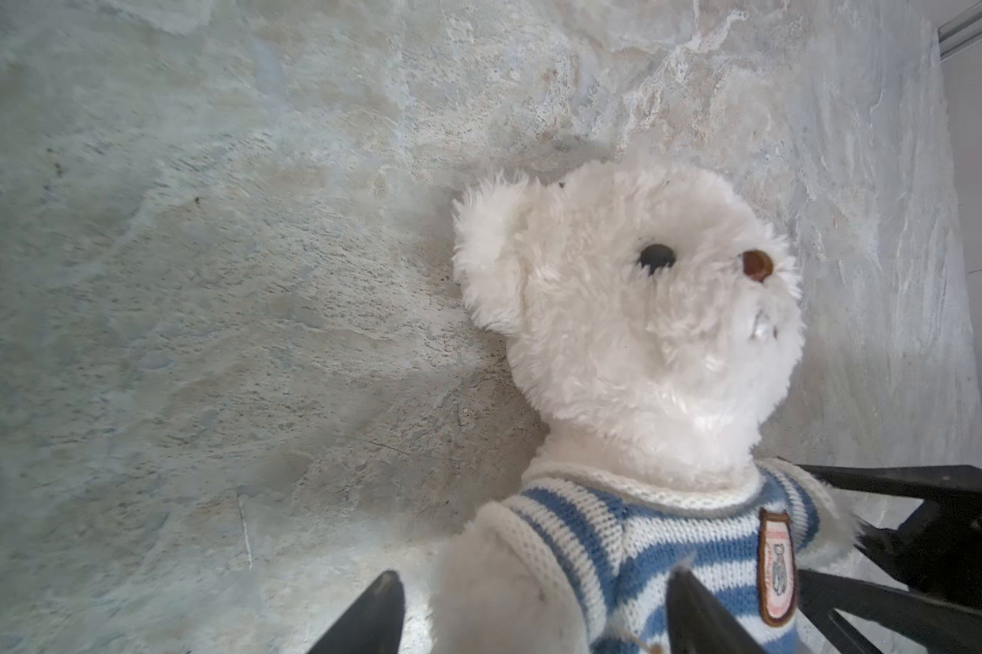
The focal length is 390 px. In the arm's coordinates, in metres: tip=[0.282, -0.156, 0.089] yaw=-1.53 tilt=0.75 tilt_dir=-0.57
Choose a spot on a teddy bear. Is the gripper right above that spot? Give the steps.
Teddy bear: pixel (627, 272)
Going straight down, the gripper lands at: (519, 583)
Offset right in the picture ≈ 0.041 m
Offset up in the picture ≈ 0.084 m
Picture right, in the arm's axes = (cos(yaw), sin(yaw)) = (cos(-1.53), sin(-1.53)) = (0.041, -0.999)
Picture up, in the arm's axes = (-sin(yaw), cos(yaw)) = (0.999, 0.041)
Move = offset right × picture right + offset up × picture up = 0.041 × (0.041, -0.999) + 0.084 × (0.999, 0.041) = (0.086, -0.038) m
New position = tip + move = (0.282, -0.156) + (0.086, -0.038) = (0.368, -0.194) m
Distance to move = √(0.086² + (-0.038)²) = 0.094 m
Lined up (within 0.02 m)? 0.094 ≥ 0.02, so no
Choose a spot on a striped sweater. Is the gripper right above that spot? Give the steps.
Striped sweater: pixel (600, 531)
Going straight down, the gripper lands at: (519, 583)
Offset right in the picture ≈ 0.028 m
Offset up in the picture ≈ 0.008 m
Picture right, in the arm's axes = (cos(yaw), sin(yaw)) = (cos(-1.53), sin(-1.53)) = (0.041, -0.999)
Picture up, in the arm's axes = (-sin(yaw), cos(yaw)) = (0.999, 0.041)
Move = offset right × picture right + offset up × picture up = 0.028 × (0.041, -0.999) + 0.008 × (0.999, 0.041) = (0.009, -0.028) m
New position = tip + move = (0.282, -0.156) + (0.009, -0.028) = (0.291, -0.184) m
Distance to move = √(0.009² + (-0.028)²) = 0.029 m
Lined up (within 0.02 m)? 0.029 ≥ 0.02, so no
